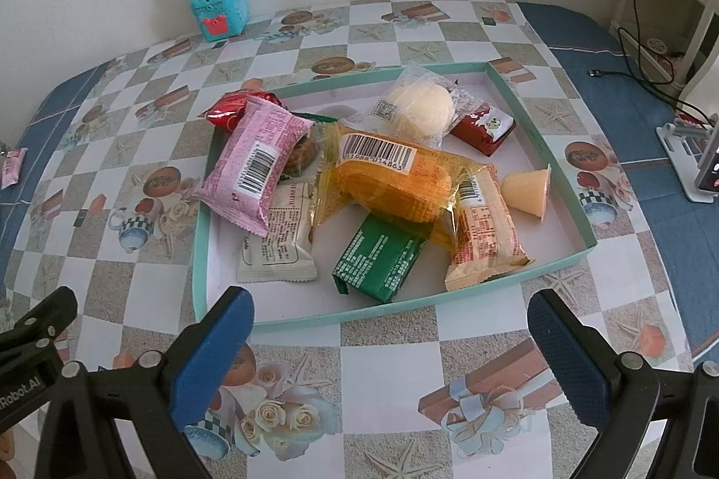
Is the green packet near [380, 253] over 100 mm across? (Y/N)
N.
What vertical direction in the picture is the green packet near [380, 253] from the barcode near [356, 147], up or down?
Down.
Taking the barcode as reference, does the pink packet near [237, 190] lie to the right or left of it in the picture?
Left.
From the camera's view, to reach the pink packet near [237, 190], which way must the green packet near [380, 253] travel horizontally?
Left.
